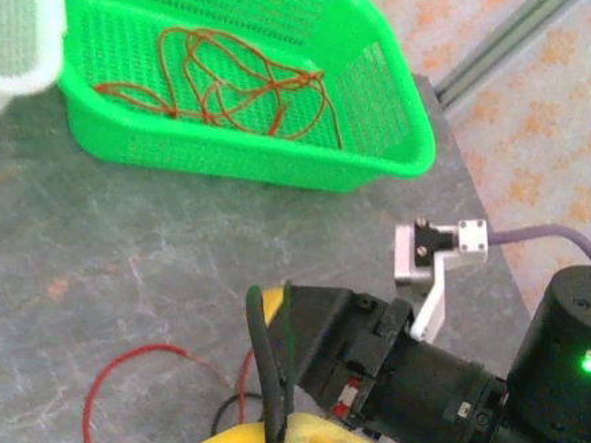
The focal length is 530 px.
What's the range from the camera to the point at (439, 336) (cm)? 56.1 centimeters
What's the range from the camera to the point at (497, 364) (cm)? 59.0 centimeters
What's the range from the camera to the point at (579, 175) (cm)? 69.9 centimeters
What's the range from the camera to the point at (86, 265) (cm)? 39.1 centimeters
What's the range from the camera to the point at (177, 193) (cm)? 47.0 centimeters
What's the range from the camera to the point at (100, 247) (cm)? 40.5 centimeters
